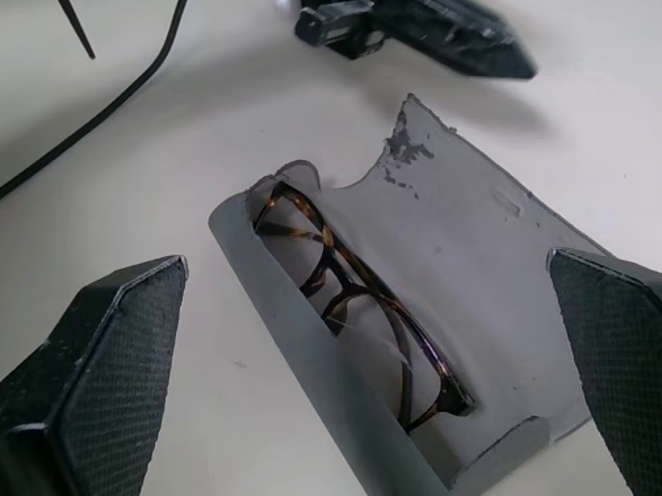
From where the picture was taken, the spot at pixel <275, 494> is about 17.4 centimetres away.
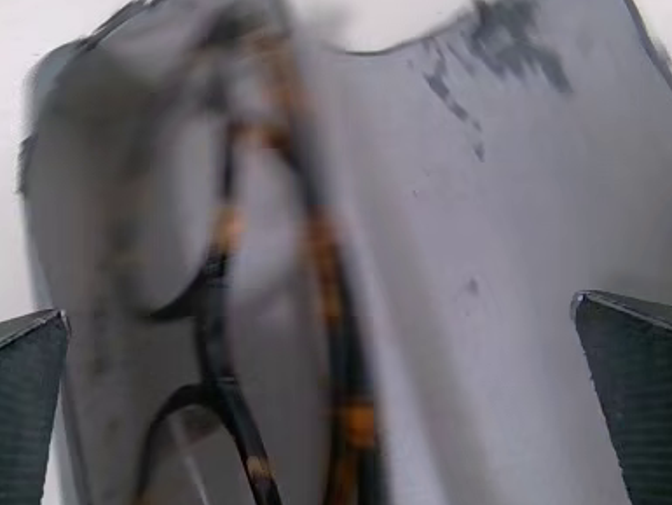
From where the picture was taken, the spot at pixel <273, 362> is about 13.1 centimetres away.
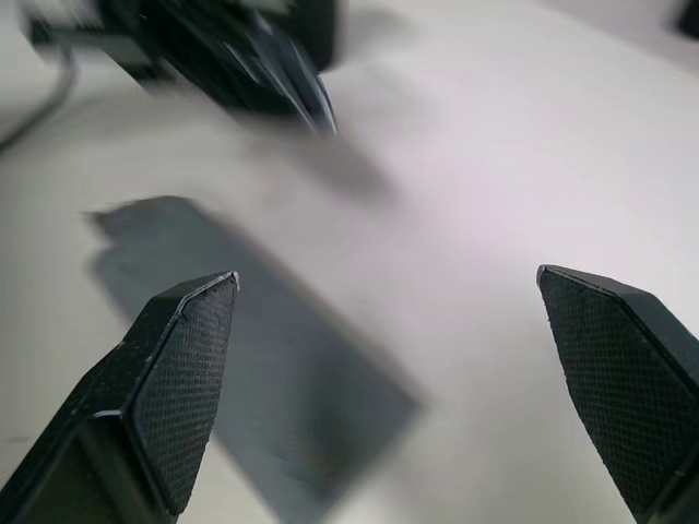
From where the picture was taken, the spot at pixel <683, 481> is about 6.2 centimetres away.
